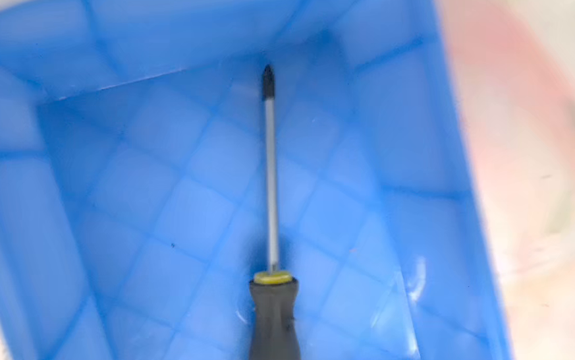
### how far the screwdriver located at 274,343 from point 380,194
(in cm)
Approximately 7.3 cm.

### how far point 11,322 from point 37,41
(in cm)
Approximately 6.3 cm.

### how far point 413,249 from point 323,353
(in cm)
Approximately 5.7 cm.

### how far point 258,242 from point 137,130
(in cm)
Approximately 6.3 cm.

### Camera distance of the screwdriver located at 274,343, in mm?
Its depth is about 177 mm.

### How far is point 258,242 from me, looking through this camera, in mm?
It's 188 mm away.

